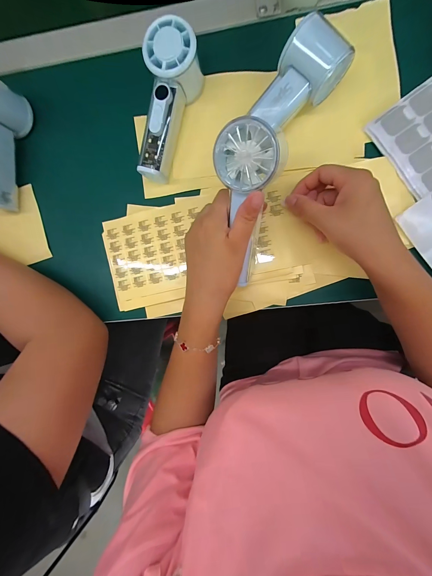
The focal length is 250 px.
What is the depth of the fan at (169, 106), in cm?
28.9
